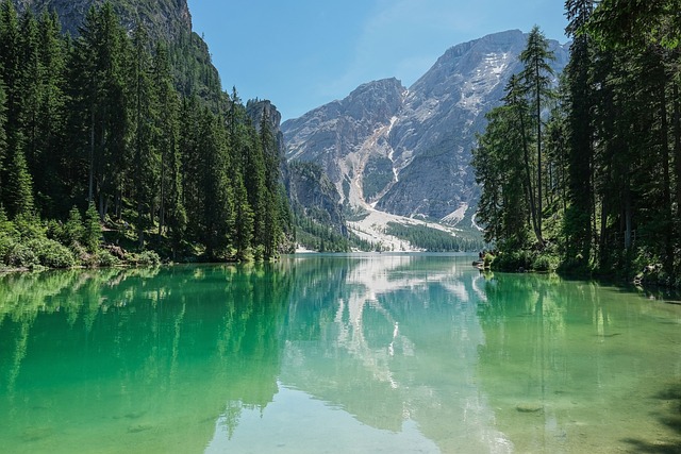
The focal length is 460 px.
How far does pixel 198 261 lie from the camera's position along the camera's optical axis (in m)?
55.9

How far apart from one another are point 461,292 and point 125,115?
3966 centimetres

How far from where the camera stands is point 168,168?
5500 cm

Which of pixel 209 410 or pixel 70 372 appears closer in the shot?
pixel 209 410

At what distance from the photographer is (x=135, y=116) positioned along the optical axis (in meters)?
50.0

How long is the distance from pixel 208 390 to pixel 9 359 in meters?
4.94

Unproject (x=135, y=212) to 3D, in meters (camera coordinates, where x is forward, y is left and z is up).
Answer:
(55.69, 24.73, 1.80)

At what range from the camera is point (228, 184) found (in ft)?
201

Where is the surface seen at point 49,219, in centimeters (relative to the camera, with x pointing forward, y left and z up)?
(4150, 2618, 67)

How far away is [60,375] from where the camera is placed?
28.2ft

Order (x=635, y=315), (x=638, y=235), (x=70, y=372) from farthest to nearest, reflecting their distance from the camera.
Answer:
(x=638, y=235), (x=635, y=315), (x=70, y=372)

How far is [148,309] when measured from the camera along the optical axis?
1731 centimetres

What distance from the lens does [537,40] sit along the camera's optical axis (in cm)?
3762

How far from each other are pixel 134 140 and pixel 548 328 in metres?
48.1

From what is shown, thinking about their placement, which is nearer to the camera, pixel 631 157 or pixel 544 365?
pixel 544 365

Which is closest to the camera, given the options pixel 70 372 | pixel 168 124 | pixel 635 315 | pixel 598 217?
pixel 70 372

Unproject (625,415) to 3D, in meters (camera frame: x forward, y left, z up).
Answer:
(6.49, -4.01, -2.65)

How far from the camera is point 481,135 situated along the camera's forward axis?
5484 centimetres

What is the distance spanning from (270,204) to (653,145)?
183ft

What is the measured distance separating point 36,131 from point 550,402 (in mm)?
53118

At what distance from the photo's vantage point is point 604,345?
11.2m

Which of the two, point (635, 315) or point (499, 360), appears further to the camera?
point (635, 315)

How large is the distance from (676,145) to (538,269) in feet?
56.7
